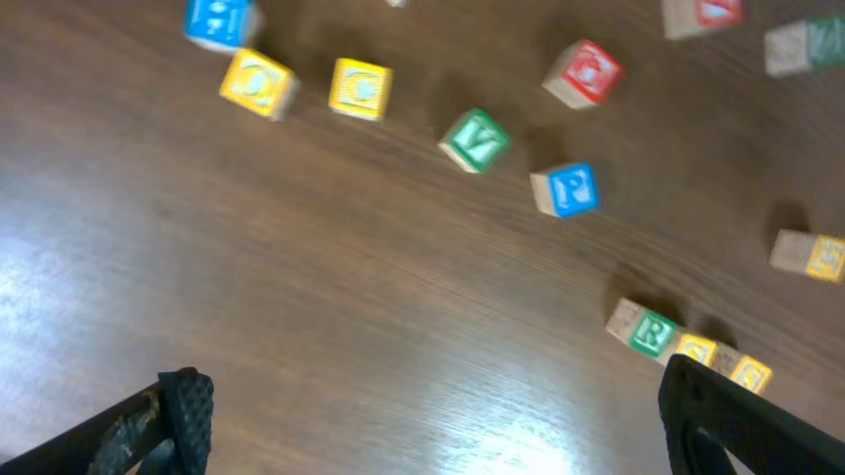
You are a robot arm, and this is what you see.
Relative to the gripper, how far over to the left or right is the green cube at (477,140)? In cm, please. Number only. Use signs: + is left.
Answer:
-3.5
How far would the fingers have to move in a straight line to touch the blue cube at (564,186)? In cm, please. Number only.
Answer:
22.7
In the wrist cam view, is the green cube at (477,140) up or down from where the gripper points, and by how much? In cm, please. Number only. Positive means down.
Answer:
-0.8
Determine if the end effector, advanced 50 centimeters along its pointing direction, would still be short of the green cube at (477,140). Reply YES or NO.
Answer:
NO.
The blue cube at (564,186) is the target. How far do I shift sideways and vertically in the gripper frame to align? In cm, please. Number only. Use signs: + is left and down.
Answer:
(-9.5, 2.3)
